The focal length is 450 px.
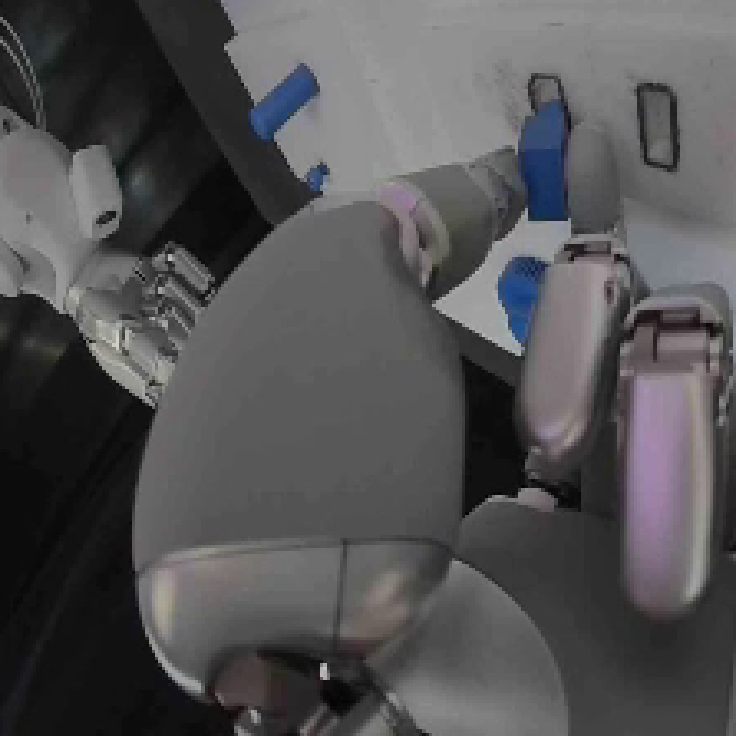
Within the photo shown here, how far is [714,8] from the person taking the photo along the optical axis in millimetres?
69

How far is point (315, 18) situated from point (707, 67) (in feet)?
0.563

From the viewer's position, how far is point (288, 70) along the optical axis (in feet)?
0.757

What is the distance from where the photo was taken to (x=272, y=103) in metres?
0.207

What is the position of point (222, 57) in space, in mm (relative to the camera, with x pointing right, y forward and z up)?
(-123, 316, 182)

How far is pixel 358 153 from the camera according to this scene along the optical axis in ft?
0.789

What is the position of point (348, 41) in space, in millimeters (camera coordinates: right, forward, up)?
(-14, 183, 114)

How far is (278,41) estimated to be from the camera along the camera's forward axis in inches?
8.62

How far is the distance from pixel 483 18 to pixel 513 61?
0.015 meters

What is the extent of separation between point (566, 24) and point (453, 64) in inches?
1.96

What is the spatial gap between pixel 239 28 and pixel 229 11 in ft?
0.039

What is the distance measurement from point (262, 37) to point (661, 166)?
0.721 feet

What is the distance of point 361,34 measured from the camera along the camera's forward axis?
0.176m

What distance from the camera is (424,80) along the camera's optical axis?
0.166 metres

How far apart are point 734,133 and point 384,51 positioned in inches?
5.54

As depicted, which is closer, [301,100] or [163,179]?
[301,100]

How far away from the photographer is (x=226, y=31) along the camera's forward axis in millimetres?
286

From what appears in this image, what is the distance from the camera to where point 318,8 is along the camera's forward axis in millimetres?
186

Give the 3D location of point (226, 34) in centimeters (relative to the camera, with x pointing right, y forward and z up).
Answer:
(-11.3, 28.8, 18.1)
